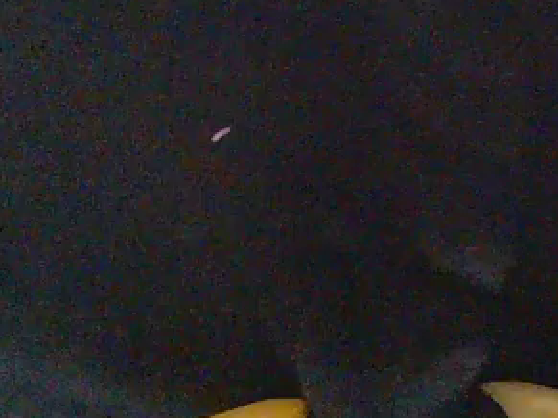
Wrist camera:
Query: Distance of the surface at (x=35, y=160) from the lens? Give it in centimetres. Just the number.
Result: 9.2
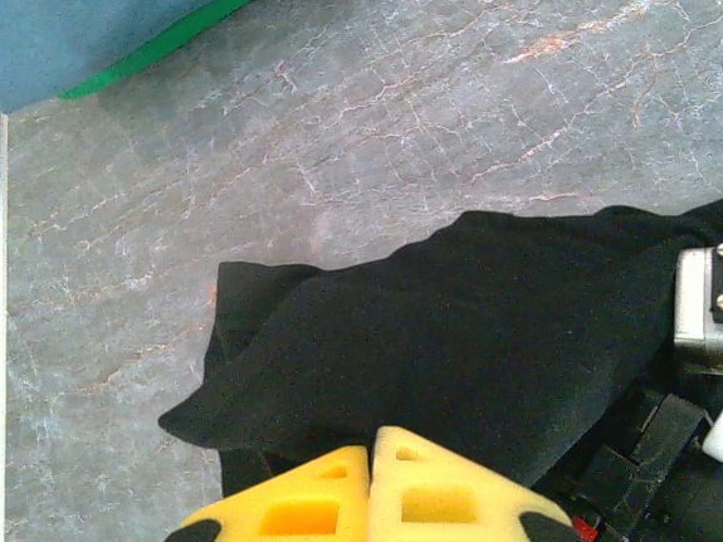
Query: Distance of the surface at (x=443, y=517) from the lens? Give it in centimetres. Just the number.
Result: 7.3
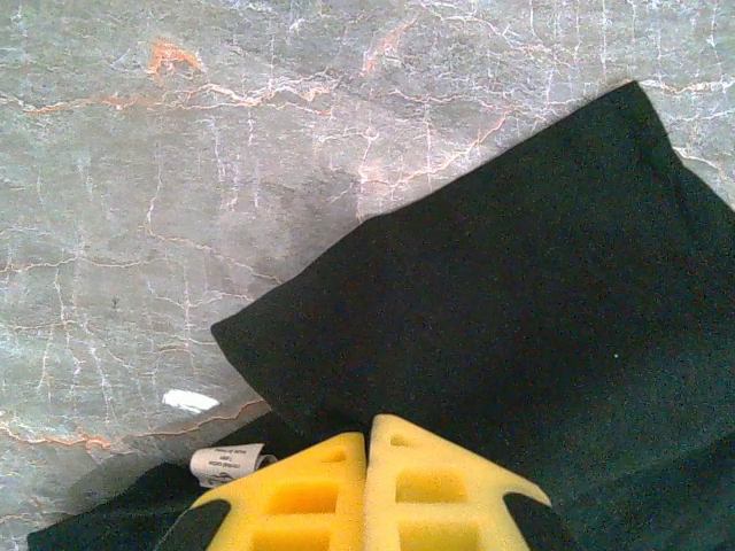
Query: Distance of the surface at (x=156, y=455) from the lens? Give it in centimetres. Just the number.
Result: 18.0
